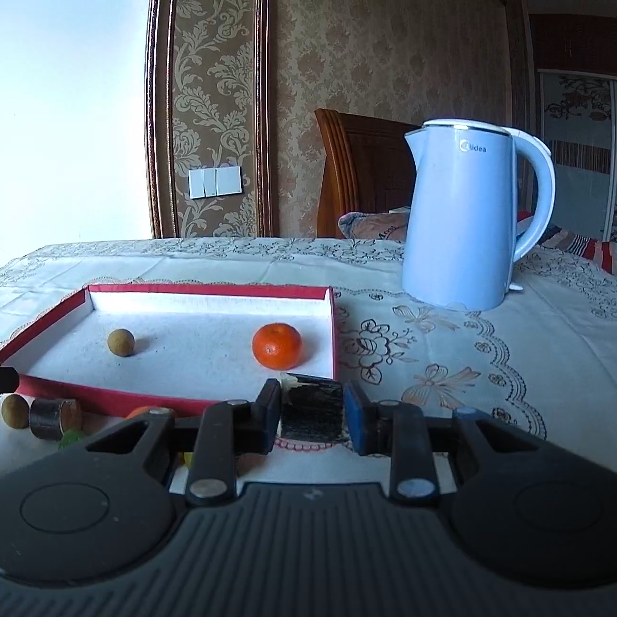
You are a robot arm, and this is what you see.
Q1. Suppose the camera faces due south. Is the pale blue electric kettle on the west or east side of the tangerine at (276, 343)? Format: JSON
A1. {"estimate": "west"}

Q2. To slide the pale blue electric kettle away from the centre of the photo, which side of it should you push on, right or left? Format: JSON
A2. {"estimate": "left"}

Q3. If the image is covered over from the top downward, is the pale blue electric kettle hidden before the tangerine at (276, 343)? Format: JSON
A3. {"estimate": "yes"}

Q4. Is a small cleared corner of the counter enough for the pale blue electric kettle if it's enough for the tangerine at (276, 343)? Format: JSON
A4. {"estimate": "no"}

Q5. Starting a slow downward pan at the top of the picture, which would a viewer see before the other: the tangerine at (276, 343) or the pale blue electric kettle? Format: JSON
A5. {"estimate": "the pale blue electric kettle"}

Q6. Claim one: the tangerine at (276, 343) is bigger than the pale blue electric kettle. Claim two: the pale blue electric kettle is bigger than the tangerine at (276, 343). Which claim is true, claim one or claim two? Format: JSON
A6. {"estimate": "claim two"}

